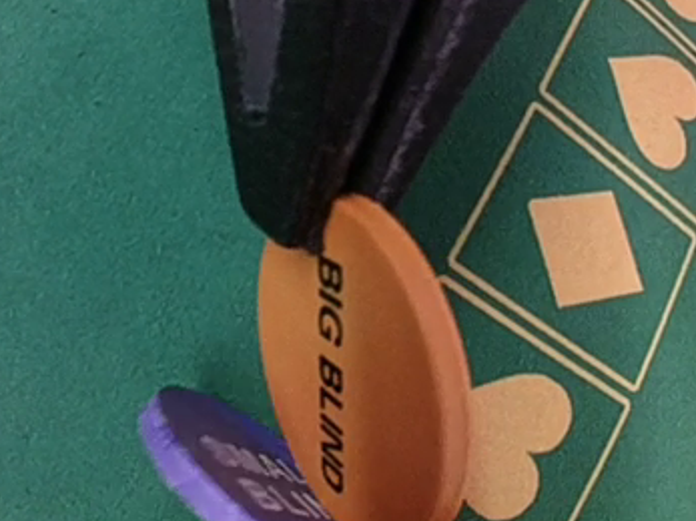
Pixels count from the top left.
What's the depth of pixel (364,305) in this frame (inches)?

3.1in, roughly.

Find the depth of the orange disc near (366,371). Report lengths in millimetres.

Roughly 80mm from the viewpoint.

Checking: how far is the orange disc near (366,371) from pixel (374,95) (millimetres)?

Around 32mm, point to point.

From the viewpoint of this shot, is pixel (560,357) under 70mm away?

No.

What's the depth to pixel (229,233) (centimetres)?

About 12.2cm from the camera.

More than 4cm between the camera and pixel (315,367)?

Yes.

